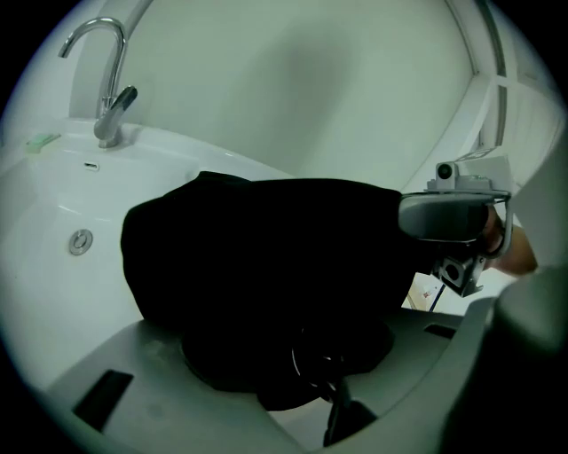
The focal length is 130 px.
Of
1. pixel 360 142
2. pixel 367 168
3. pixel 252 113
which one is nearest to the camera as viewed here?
pixel 252 113

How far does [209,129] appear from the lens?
0.326 meters

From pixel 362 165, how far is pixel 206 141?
655 millimetres

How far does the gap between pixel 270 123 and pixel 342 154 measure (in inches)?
12.51

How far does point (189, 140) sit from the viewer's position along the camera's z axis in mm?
239

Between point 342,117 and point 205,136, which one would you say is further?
point 342,117

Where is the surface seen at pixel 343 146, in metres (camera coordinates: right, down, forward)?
(0.238, -0.325, 0.474)

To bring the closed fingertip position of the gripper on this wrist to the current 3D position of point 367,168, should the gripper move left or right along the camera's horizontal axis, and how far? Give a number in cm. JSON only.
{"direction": "right", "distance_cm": 40.3}

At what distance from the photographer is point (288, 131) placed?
39.6 centimetres

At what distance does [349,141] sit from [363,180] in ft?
0.792

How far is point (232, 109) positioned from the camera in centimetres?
30.7

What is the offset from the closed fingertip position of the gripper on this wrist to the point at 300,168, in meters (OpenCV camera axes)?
(0.051, -0.281, 0.394)

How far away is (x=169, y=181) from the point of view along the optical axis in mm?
192

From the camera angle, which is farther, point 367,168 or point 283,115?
point 367,168

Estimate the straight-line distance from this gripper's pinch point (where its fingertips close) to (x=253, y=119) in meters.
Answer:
0.462

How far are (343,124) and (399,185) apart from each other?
0.641m

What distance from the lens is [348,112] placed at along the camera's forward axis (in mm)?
378

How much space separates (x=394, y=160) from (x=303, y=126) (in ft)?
1.853

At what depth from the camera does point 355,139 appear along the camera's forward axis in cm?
46.1

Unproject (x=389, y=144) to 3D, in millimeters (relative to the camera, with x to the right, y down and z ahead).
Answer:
(510, -405, 499)

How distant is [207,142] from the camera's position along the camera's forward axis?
1.150 ft

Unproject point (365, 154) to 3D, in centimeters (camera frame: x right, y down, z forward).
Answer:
(36.5, -32.9, 51.9)

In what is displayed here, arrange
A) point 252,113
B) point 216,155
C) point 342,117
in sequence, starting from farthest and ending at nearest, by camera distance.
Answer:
point 342,117
point 252,113
point 216,155

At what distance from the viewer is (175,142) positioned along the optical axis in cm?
22.1

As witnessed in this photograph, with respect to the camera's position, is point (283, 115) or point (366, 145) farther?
point (366, 145)

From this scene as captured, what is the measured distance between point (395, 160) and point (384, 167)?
0.293 feet
